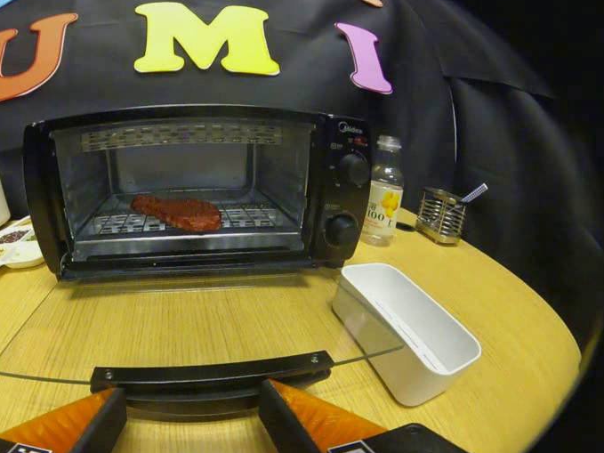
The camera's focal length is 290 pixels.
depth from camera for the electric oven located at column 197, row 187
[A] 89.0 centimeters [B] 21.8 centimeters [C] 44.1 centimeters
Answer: C
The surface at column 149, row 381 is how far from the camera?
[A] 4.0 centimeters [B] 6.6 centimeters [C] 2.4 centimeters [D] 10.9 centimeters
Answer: D
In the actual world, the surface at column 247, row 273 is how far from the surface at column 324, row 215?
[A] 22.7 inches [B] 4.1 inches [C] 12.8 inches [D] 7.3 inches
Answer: B
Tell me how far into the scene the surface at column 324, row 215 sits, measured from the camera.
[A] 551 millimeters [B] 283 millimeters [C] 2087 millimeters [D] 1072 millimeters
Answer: B
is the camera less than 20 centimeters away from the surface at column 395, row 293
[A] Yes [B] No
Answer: B
